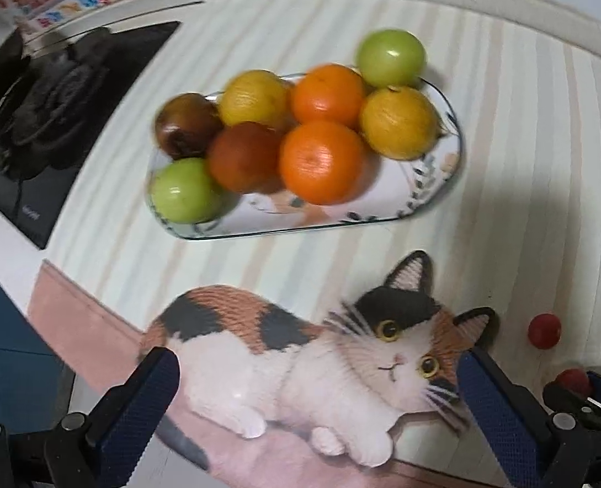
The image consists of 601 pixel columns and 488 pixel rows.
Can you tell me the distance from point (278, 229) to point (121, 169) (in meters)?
0.237

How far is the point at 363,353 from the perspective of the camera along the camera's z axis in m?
0.230

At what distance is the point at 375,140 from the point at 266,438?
23.7 centimetres

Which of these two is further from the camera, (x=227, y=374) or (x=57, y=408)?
(x=57, y=408)

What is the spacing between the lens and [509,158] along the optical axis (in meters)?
0.244

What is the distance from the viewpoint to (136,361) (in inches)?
10.82

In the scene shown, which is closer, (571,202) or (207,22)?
(571,202)

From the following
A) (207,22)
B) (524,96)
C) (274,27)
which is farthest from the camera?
(207,22)

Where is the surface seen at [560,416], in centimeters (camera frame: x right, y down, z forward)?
(6.7, 4.5, 6.0)

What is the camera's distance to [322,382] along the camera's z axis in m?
0.231

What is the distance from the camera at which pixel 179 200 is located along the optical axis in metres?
0.248

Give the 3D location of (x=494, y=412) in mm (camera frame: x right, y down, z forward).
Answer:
(54, 48, 75)

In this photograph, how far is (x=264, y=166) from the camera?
0.773ft

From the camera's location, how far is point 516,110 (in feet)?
0.835

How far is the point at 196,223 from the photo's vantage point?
281mm

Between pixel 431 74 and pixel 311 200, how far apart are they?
0.625 feet

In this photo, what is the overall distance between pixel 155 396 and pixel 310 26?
410 millimetres

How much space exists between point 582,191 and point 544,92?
0.375 ft

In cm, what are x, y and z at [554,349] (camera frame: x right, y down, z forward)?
(18.9, 7.8, 19.1)

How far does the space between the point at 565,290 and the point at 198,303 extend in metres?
0.300

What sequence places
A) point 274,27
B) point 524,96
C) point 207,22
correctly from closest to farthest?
point 524,96 < point 274,27 < point 207,22

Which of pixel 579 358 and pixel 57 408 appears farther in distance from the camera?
pixel 57 408

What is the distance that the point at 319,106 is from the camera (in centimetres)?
24.4
